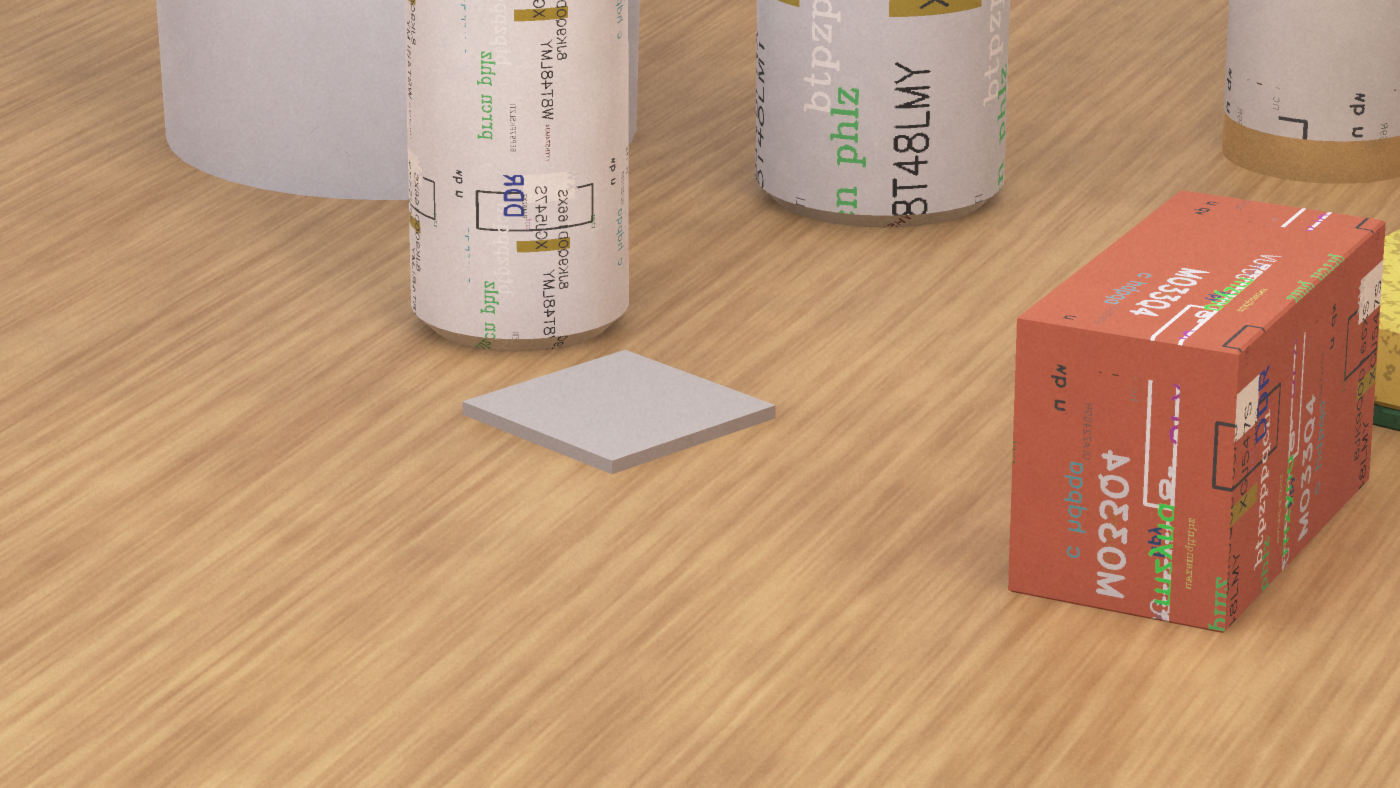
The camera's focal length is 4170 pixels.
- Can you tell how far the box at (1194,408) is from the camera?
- Estimated at 1040 mm.
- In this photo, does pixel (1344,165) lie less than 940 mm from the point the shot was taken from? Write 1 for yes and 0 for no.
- 0
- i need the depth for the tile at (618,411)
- It's roughly 1192 mm from the lens.
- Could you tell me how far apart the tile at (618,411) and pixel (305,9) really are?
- That's roughly 243 mm.
